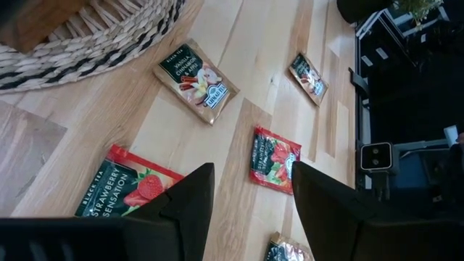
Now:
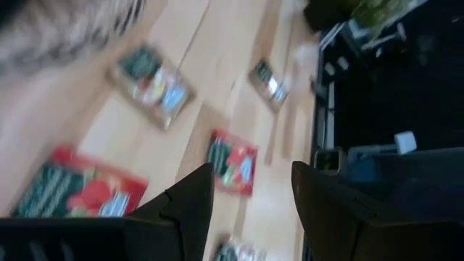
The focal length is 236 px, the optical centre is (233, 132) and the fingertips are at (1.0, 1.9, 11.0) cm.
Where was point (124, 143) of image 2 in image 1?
[172, 141]
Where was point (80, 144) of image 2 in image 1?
[132, 143]
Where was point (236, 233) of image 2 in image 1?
[285, 230]
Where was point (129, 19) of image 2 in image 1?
[171, 16]
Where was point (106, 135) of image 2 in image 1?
[155, 133]
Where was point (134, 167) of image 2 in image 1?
[182, 165]
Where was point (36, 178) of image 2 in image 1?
[96, 176]
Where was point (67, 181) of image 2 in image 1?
[122, 179]
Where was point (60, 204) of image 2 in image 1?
[118, 202]
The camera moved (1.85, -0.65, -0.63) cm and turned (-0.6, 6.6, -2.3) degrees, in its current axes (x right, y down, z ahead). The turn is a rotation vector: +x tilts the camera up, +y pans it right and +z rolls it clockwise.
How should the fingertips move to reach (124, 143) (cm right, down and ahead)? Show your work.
In image 1: (172, 141)
Lens distortion: small
Without the rotation = (172, 141) rotated by (0.6, -6.6, 2.3) degrees = (142, 136)
Parallax in x = 142 − 124 = 18 px
Pixels from centre = 142 − 233 = -91 px
Depth = (focal length × move right − pixels from centre × move ahead) / parallax = (236 × 1.85 − (-91) × (-0.63)) / 18 = (436.6 − 57.33) / 18 = 379.27 / 18 = 21.1 cm
Right of the camera = (x − centre x) × depth / focal length = (124 − 233) × 21.1 / 236 = -9.7 cm
Down from the camera = (y − centre y) × depth / focal length = (143 − 132) × 21.1 / 236 = 1.0 cm
From the fingertips = (right, down, depth) − fingertips = (-9.7, 1.0, 21.1) − (1.0, 1.9, 11.0) = (-10.7, -0.9, 10.1) cm
If I closed now, would that point be between the fingertips? no
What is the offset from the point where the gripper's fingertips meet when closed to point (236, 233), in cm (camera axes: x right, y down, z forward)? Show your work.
In image 1: (285, 230)
Lens distortion: small
Without the rotation = (285, 230) rotated by (0.6, -6.6, 2.3) degrees = (253, 227)
Parallax in x = 253 − 236 = 17 px
Pixels from centre = 253 − 233 = 20 px
Depth = (focal length × move right − pixels from centre × move ahead) / parallax = (236 × 1.85 − 20 × (-0.63)) / 17 = (436.6 − (-12.6)) / 17 = 449.2 / 17 = 26.4 cm
Right of the camera = (x − centre x) × depth / focal length = (236 − 233) × 26.4 / 236 = 0.3 cm
Down from the camera = (y − centre y) × depth / focal length = (233 − 132) × 26.4 / 236 = 11.3 cm
From the fingertips = (right, down, depth) − fingertips = (0.3, 11.3, 26.4) − (1.0, 1.9, 11.0) = (-0.7, 9.4, 15.4) cm
If I closed now, would that point be between the fingertips? no
